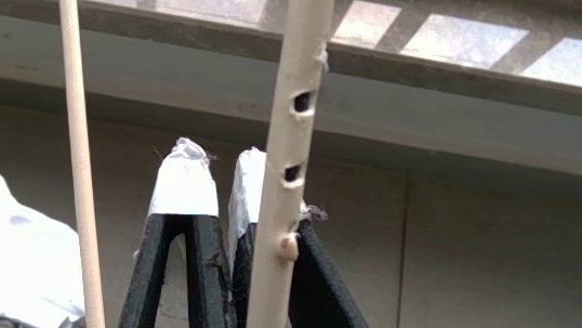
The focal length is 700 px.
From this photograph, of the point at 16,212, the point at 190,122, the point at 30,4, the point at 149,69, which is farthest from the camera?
the point at 190,122

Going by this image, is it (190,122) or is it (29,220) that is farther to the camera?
(190,122)

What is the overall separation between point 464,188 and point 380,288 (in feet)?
0.497

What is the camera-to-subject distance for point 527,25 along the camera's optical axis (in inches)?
23.76

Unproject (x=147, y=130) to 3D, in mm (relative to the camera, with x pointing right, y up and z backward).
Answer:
(-162, 38, -781)

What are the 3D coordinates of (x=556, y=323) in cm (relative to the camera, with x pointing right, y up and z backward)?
(28.2, -17.4, -82.2)

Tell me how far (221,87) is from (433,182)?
0.293 m

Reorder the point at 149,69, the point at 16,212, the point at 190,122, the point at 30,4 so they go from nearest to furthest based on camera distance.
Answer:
1. the point at 16,212
2. the point at 30,4
3. the point at 149,69
4. the point at 190,122

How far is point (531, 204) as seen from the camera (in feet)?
2.795

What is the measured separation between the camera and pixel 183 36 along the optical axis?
0.561m

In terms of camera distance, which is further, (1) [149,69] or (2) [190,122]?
(2) [190,122]

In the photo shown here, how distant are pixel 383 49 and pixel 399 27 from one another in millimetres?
23

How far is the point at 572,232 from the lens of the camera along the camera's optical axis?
85.4 centimetres

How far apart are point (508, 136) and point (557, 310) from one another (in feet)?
0.753

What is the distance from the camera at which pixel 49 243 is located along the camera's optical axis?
0.411 meters

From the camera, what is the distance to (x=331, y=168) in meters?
0.811

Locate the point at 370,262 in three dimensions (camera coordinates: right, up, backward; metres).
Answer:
(0.083, -0.108, -0.796)

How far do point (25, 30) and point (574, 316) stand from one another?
0.650 metres

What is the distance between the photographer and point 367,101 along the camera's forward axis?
2.214ft

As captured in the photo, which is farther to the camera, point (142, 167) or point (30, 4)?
point (142, 167)

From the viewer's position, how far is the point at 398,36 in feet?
1.896

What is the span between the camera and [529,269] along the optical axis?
83.3cm

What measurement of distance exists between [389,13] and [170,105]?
244 mm
